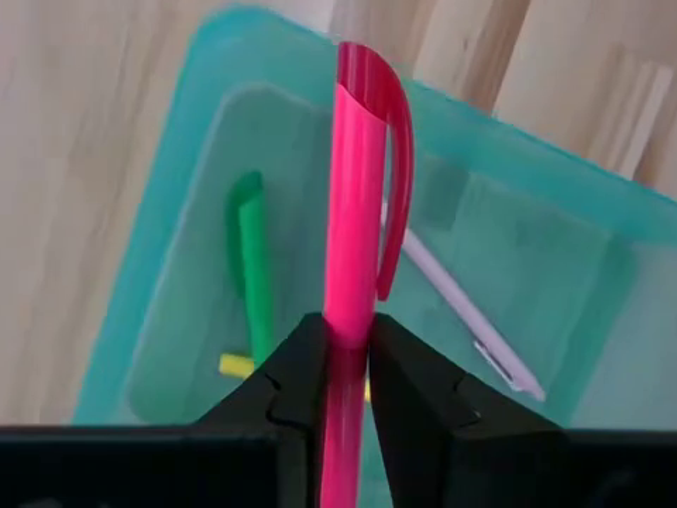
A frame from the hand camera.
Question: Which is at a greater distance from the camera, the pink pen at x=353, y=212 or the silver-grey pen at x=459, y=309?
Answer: the silver-grey pen

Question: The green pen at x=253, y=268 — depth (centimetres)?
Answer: approx. 20.5 centimetres

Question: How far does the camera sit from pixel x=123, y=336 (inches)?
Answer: approx. 8.0 inches

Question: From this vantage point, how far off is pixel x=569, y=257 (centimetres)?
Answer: approx. 24.5 centimetres

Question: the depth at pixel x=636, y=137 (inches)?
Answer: approx. 9.6 inches

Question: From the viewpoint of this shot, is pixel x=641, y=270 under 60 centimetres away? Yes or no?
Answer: yes

